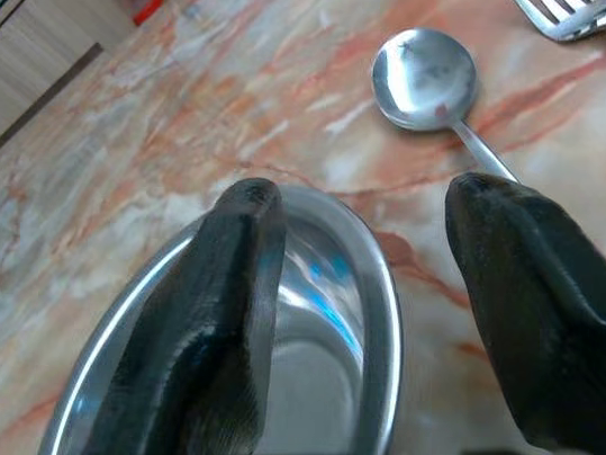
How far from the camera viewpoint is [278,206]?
4.14 inches

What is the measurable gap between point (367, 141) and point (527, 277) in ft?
0.47

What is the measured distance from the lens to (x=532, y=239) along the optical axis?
0.07 m

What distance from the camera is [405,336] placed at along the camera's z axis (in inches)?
5.07

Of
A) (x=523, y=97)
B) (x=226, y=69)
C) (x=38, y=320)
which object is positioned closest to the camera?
(x=523, y=97)

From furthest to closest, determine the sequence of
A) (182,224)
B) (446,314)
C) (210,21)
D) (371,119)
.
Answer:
(210,21) > (182,224) > (371,119) > (446,314)

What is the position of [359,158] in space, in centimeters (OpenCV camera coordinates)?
(2.4, -3.0, 19.7)

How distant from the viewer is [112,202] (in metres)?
0.36

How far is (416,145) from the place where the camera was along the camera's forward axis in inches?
7.01

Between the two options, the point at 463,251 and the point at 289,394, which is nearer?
the point at 463,251

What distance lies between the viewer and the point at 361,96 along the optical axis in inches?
8.91

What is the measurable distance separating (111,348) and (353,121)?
143 millimetres

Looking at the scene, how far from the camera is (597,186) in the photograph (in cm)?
12.4

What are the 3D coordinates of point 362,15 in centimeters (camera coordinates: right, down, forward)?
(3.8, -13.4, 28.6)

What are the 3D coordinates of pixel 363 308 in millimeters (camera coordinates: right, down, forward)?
(13, 18, 99)

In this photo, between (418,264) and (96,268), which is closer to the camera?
(418,264)

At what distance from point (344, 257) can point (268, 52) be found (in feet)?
0.89

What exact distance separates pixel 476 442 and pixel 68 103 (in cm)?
84.0

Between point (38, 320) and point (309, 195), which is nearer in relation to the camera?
point (309, 195)

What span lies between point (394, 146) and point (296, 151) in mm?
63

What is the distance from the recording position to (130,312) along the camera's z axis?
170mm

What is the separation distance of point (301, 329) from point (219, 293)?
94 millimetres

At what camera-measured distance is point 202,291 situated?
6.2 cm
